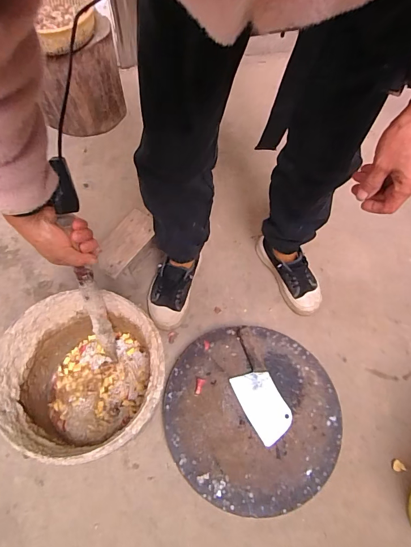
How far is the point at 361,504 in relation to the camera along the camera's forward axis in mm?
669

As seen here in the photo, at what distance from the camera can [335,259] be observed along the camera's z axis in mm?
959

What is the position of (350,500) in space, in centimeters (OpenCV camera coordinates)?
(27.8, 43.8, 67.2)

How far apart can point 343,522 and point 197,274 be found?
59.6 centimetres

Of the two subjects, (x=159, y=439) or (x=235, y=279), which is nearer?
(x=159, y=439)

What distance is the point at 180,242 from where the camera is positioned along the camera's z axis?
71.9 centimetres

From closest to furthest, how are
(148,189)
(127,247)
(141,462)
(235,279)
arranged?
(148,189)
(141,462)
(127,247)
(235,279)

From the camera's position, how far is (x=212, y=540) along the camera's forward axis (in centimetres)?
64.1

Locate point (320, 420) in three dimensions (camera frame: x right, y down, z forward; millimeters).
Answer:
(234, 301, 714)

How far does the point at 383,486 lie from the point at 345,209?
70.6 centimetres

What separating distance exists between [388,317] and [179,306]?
1.705 feet

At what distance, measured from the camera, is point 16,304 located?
858mm

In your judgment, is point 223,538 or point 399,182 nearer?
point 399,182

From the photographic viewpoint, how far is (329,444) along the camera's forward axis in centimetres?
69.2

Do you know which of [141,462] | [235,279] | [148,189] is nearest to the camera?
[148,189]

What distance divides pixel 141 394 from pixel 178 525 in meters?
0.25

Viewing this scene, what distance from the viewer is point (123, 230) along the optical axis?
2.796 ft

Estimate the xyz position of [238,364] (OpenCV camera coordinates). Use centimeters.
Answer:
(7.2, 19.8, 76.1)

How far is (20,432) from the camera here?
0.52m

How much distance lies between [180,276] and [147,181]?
0.28 meters

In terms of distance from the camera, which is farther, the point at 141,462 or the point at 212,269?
the point at 212,269

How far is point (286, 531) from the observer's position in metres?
0.65

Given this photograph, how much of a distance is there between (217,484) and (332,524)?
0.742 feet
